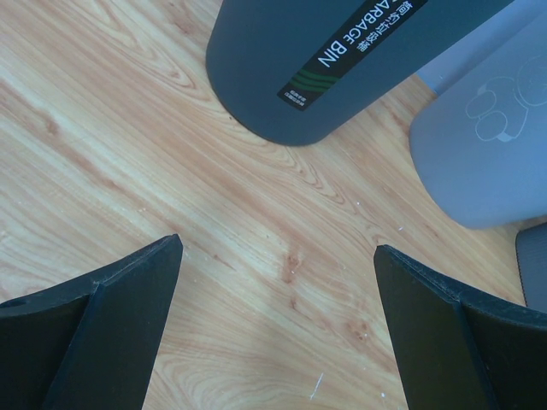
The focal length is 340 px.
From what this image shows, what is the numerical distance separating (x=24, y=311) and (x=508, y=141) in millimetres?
409

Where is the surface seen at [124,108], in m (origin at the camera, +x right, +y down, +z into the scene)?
(-0.123, -0.079, 0.265)

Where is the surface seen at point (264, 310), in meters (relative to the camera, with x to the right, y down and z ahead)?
(-0.011, 0.081, 0.263)

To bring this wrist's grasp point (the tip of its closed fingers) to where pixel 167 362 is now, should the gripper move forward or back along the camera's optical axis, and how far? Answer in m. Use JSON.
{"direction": "forward", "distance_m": 0.067}

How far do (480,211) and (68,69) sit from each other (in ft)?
1.495

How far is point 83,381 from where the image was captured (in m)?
0.078

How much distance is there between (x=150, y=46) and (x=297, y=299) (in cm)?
25.9

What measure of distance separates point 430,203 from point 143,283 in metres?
0.401

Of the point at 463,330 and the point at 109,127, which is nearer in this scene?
the point at 463,330

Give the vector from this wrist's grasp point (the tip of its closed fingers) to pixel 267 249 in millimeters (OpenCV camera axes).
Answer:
(-9, 17, 135)

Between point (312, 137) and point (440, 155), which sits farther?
point (440, 155)

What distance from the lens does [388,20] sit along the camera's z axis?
0.647 ft

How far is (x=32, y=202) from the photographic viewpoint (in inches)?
8.29

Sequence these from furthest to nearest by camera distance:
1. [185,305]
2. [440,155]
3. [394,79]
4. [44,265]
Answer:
[440,155] → [394,79] → [185,305] → [44,265]

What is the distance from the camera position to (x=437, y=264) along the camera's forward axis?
392 millimetres

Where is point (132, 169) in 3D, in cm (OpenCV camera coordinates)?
(-11.0, -2.9, 25.1)

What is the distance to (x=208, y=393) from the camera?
0.222 meters

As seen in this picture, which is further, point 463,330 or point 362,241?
point 362,241

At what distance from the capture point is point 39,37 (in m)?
0.251

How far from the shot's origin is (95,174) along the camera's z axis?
236mm

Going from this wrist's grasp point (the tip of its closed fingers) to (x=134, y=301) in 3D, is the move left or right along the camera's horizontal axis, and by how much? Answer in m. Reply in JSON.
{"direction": "left", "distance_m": 0.044}

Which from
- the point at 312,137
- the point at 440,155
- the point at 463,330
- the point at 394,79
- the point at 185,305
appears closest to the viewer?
the point at 463,330

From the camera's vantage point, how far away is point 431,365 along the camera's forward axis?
93 mm

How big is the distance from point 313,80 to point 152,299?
196 millimetres

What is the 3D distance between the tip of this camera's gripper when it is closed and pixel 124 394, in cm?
7.8

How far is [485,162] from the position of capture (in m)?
0.368

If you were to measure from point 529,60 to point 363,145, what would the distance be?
0.583 ft
